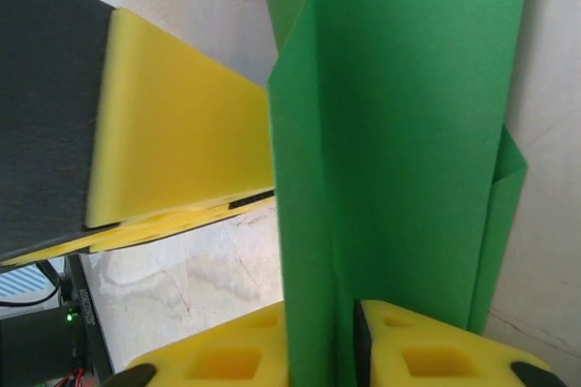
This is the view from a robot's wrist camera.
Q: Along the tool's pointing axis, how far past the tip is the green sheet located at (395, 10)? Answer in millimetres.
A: 26 mm.
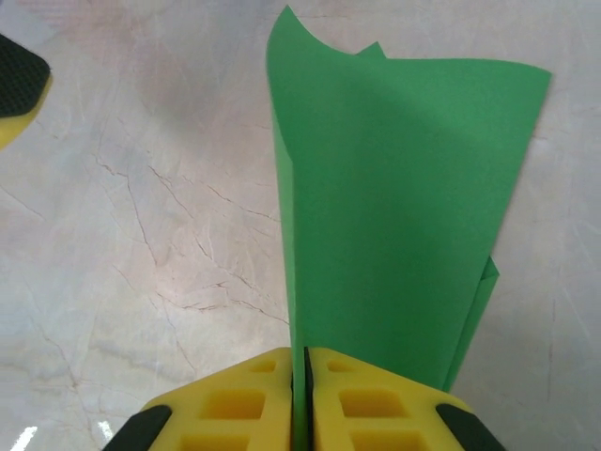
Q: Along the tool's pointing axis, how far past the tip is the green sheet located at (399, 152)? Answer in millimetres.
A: 52 mm.
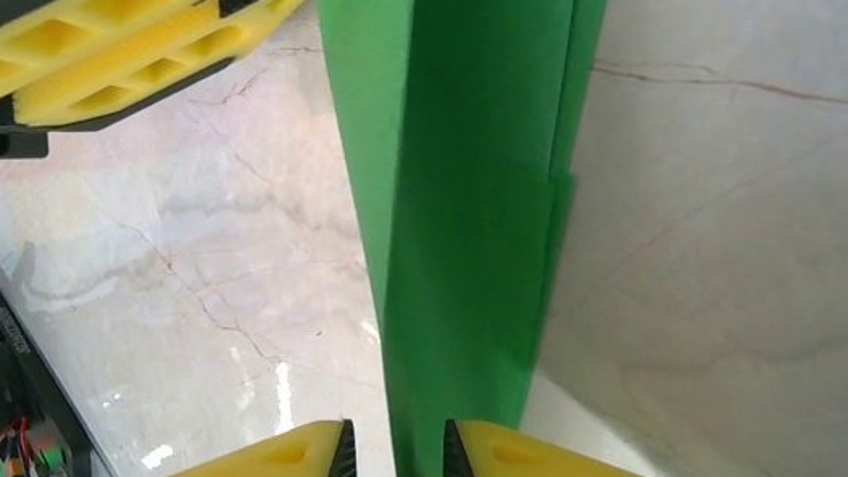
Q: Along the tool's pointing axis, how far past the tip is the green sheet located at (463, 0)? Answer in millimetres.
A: 29 mm.
